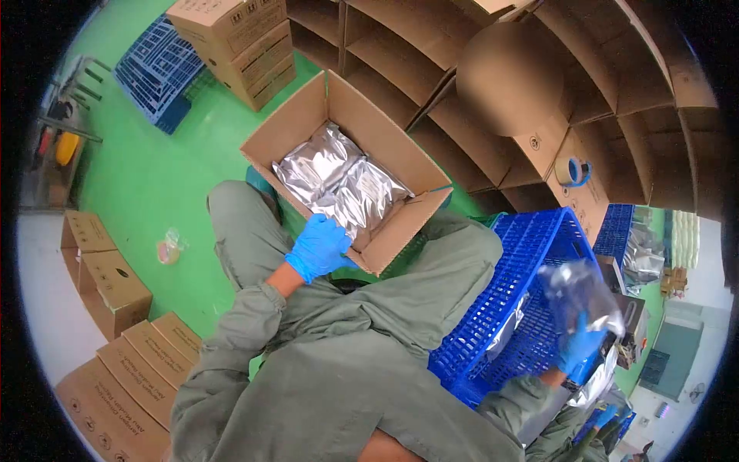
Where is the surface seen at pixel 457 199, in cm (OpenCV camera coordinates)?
(35.0, -15.8, 100.4)

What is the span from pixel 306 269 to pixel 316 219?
92mm

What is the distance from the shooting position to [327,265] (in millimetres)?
420

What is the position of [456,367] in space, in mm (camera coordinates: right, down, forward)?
(183, 315, 475)

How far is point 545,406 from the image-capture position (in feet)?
0.95

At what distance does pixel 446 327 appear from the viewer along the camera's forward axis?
48.4cm

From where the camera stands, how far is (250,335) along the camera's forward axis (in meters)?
0.32

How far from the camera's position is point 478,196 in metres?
1.03

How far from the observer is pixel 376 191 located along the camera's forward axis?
68.3 centimetres

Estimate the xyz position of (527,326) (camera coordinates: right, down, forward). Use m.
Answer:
(0.566, 0.349, 0.720)

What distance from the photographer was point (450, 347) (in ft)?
1.80

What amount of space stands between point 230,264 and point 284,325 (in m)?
0.16

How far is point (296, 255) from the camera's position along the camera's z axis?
1.335 ft

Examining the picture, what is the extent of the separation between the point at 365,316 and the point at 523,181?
1.996 ft

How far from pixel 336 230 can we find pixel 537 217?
0.56 meters

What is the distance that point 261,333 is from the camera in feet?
1.09
